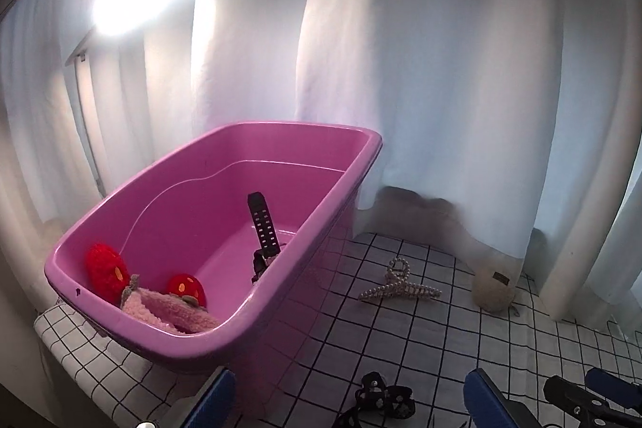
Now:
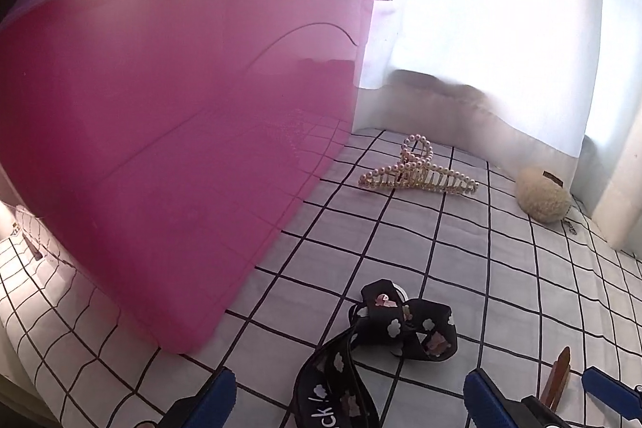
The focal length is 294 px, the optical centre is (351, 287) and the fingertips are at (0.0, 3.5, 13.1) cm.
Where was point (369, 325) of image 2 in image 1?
[366, 401]
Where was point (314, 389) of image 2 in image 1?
out of view
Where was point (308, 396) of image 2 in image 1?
out of view
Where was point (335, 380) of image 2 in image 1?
out of view
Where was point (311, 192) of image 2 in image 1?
[327, 305]
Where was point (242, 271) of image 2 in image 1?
[289, 366]
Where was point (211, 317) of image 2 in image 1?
[275, 396]
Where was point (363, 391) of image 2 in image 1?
out of view
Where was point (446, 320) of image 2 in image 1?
[408, 396]
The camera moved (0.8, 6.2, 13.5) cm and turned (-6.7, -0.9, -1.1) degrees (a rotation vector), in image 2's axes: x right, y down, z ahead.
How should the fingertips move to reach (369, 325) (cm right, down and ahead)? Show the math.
Same point in image 1: (366, 401)
Lens distortion: too large to triangulate
Depth by eye ≈ 14.9 cm
Right of the camera = (x - centre x) · depth / focal length = (369 - 351) · 14.9 / 294 = 0.9 cm
Down from the camera = (y - centre y) · depth / focal length = (325 - 287) · 14.9 / 294 = 1.9 cm
From the fingertips = (right, down, depth) - fingertips = (0.9, 1.9, 14.9) - (0.0, 3.5, 13.1) = (0.9, -1.6, 1.8) cm
Between the fingers? no
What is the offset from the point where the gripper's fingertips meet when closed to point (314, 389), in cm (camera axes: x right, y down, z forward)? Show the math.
Same point in image 1: out of view, so can't triangulate
Depth by eye ≈ 13.5 cm
Right of the camera ≈ -1.8 cm
Down from the camera ≈ 4.9 cm
From the fingertips = (right, down, depth) - fingertips = (-1.8, 4.9, 13.5) - (0.0, 3.5, 13.1) = (-1.8, 1.4, 0.4) cm
Between the fingers? maybe
